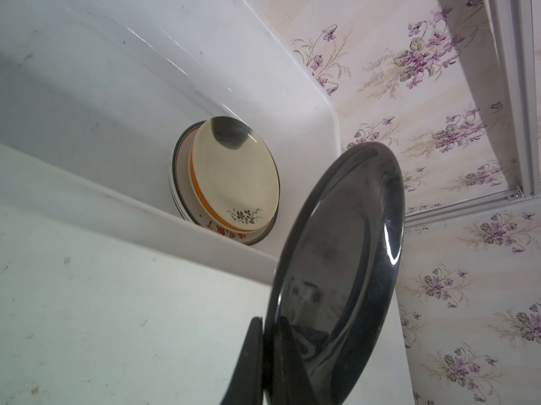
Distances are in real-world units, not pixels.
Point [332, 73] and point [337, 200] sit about 38 cm from each other.
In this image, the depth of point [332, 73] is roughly 42 cm.
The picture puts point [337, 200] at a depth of 13 cm.
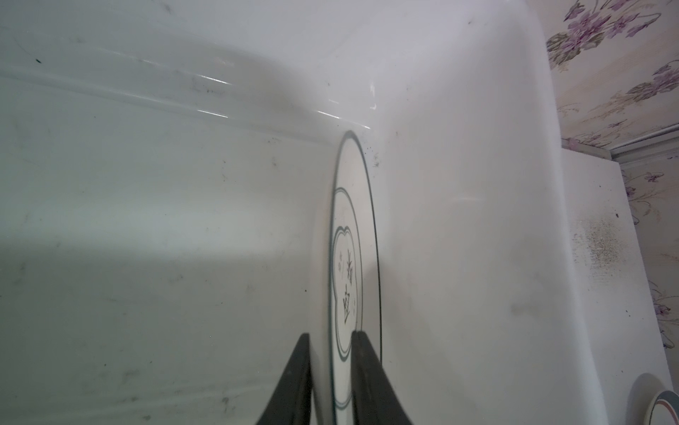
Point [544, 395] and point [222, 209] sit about 22 cm from each other.
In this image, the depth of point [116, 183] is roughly 17 cm.
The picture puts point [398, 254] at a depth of 22 cm.
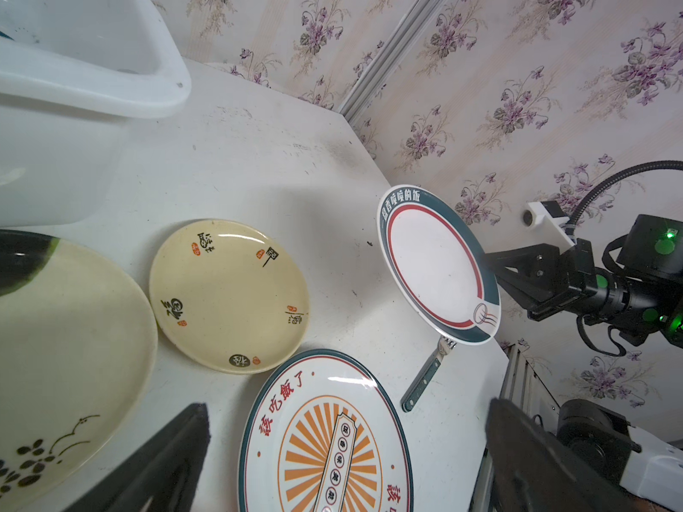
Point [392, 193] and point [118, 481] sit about 29 cm from each other.
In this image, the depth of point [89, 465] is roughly 17 cm.
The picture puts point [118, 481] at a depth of 6 cm.
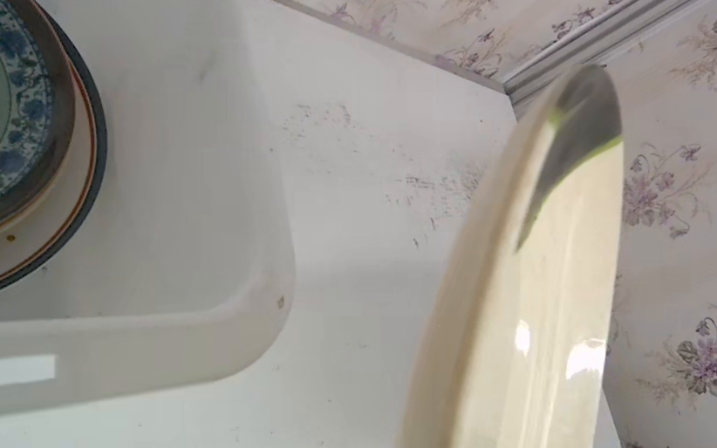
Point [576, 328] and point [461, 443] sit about 12 cm from each other.
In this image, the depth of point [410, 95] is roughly 63 cm.
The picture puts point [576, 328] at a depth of 18 cm.
